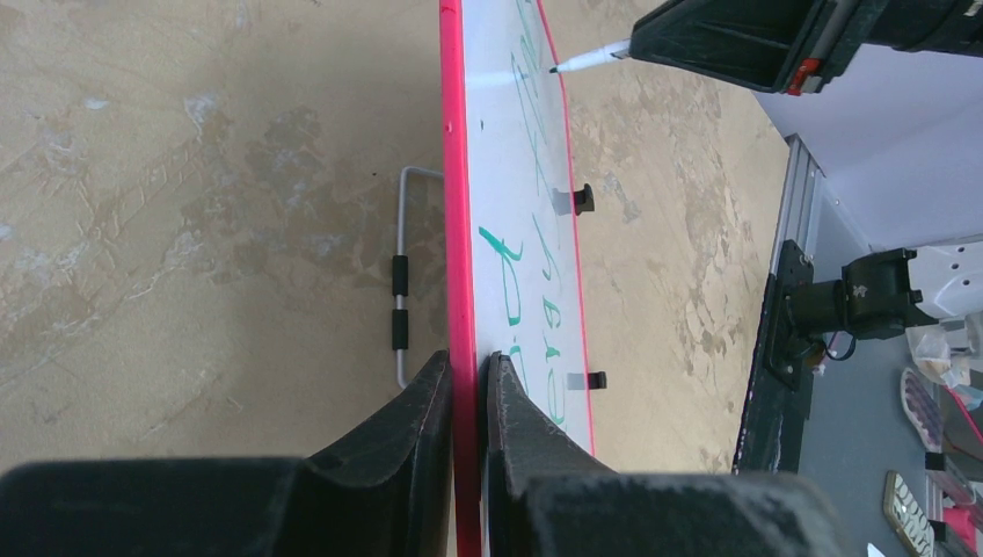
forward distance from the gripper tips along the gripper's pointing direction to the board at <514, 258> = 5.7 cm
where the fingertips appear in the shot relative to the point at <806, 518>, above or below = above
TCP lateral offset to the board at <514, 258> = 1.4 cm to the right
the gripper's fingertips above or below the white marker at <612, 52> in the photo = below
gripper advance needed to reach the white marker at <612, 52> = 20.3 cm
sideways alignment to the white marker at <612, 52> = 7.3 cm to the right
